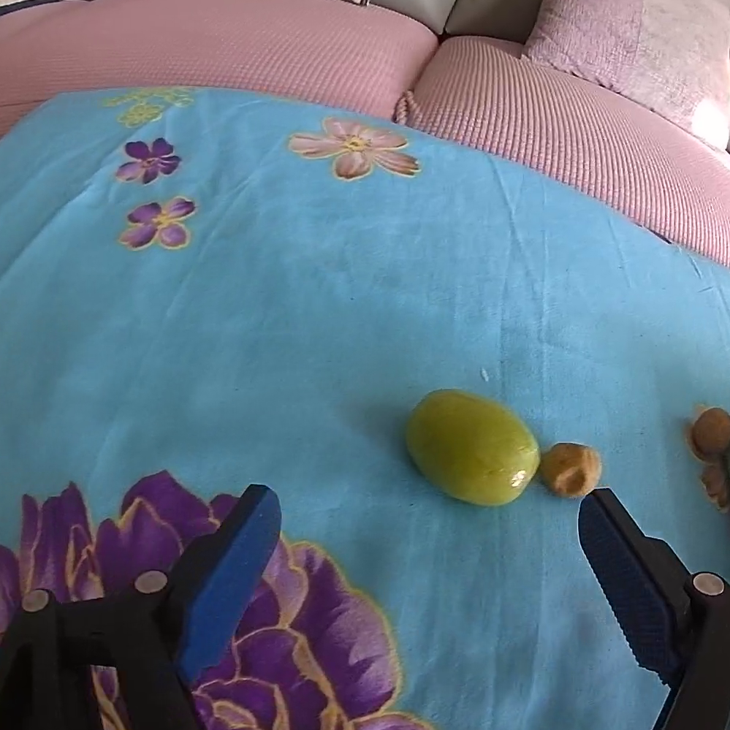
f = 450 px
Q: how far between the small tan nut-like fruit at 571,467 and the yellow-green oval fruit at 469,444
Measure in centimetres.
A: approximately 4.9 cm
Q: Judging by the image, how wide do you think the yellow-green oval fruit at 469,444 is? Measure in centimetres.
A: approximately 4.8 cm
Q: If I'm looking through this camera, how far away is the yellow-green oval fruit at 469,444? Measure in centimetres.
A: approximately 15.0 cm
